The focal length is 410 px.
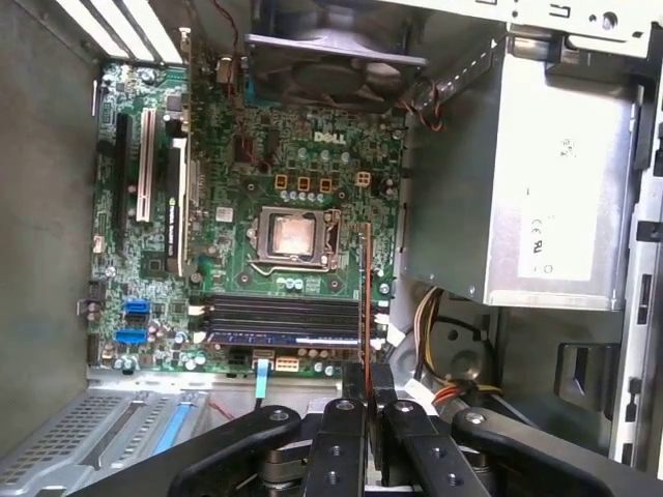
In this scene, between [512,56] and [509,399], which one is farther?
[509,399]

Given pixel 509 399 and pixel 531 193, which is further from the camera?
pixel 509 399

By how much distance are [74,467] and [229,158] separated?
0.233m

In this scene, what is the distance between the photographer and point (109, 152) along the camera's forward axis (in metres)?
0.319

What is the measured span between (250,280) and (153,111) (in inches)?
5.92

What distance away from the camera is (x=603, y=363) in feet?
0.745

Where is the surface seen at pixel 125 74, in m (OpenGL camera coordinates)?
(-0.162, 0.141, -0.319)

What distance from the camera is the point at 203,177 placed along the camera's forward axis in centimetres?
29.7

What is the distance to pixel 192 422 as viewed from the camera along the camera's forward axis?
297 mm

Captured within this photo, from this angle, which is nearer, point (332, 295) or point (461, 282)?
point (461, 282)

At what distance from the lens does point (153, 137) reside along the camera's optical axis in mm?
314

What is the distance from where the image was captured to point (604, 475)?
0.082 metres

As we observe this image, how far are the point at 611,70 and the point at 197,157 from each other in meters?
0.246

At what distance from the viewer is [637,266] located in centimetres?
21.6

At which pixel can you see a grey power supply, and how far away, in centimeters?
[549, 186], 21.6 centimeters

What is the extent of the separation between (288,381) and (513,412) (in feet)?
0.603

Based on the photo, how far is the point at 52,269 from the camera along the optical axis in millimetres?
274

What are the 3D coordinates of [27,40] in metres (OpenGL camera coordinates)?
(-0.176, 0.123, -0.234)
